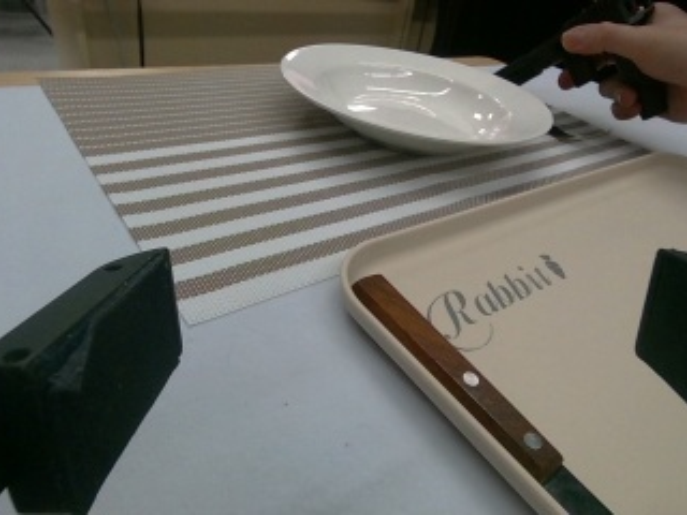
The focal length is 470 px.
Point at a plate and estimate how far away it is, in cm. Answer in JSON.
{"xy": [417, 101], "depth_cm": 42.1}
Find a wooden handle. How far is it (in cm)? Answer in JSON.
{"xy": [439, 357], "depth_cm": 16.8}
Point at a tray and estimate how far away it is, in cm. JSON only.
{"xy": [520, 273], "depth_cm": 24.0}
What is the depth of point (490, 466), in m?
0.152
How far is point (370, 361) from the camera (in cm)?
18.0
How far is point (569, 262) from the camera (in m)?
0.256
